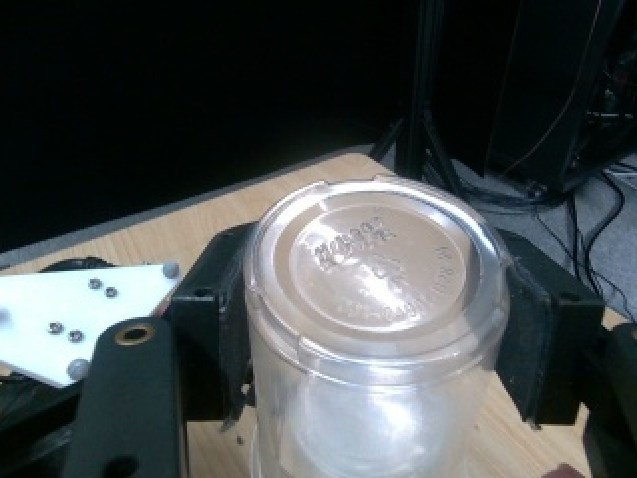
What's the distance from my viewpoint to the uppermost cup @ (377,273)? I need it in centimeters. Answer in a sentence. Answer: The distance between the lens and the uppermost cup @ (377,273) is 9 cm.
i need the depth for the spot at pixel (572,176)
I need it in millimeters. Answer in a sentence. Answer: The camera sees the spot at pixel (572,176) at a depth of 1516 mm.
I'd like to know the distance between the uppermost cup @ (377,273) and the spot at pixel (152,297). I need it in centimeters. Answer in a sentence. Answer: A string stretched from the uppermost cup @ (377,273) to the spot at pixel (152,297) would measure 11 cm.
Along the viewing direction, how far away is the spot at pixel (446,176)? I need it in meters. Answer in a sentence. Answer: From where the picture was taken, the spot at pixel (446,176) is about 1.49 m away.
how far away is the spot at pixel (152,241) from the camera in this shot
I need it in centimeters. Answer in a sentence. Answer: In camera coordinates, the spot at pixel (152,241) has a depth of 50 cm.
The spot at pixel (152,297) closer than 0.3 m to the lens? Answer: yes
